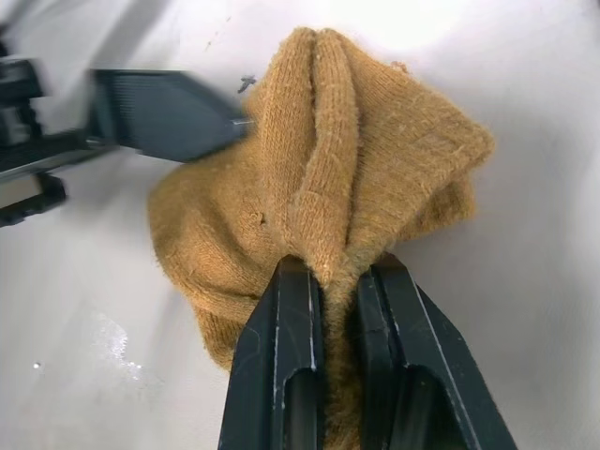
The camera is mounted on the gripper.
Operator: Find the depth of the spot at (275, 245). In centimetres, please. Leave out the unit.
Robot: 9.5
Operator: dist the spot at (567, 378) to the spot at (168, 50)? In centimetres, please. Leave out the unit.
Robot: 18.3
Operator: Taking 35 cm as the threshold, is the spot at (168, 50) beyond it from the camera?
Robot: No
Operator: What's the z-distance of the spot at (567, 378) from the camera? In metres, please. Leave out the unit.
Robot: 0.079
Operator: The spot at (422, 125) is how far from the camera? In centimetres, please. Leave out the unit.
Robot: 8.3
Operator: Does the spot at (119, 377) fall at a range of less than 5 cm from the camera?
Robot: No
